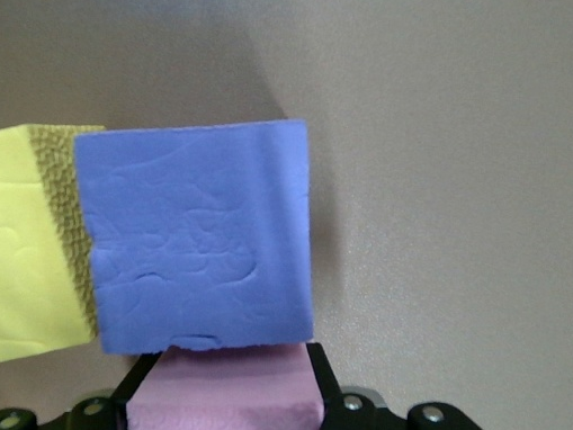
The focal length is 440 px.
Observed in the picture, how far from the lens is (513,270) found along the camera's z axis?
0.182 m

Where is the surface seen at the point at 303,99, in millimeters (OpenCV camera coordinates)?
(6, -44, 165)

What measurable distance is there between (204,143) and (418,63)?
9.9 cm

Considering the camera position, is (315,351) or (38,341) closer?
(38,341)

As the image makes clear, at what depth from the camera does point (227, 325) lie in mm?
117

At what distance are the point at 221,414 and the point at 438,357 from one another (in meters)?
0.112

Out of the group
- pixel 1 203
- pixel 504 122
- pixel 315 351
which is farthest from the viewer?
pixel 504 122

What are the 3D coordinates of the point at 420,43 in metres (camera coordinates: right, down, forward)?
(0.050, -0.065, 0.164)

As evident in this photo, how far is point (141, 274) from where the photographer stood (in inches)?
4.46

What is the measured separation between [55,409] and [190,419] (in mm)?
108

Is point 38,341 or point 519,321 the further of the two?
point 519,321

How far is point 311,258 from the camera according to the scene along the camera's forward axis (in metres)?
0.177

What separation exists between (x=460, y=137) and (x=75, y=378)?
0.185 m

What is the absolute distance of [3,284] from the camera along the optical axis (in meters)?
0.110

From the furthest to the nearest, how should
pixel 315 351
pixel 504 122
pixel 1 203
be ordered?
pixel 504 122 > pixel 315 351 > pixel 1 203

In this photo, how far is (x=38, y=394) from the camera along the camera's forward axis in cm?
18.0

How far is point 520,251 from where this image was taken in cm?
18.1

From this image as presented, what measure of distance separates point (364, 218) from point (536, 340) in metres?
0.091

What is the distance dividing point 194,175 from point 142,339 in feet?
0.153

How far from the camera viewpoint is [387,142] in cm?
17.0

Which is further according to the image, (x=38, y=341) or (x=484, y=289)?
(x=484, y=289)

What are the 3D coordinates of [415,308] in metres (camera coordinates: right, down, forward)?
(0.053, 0.039, 0.183)

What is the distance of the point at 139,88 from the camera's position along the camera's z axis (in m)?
0.161
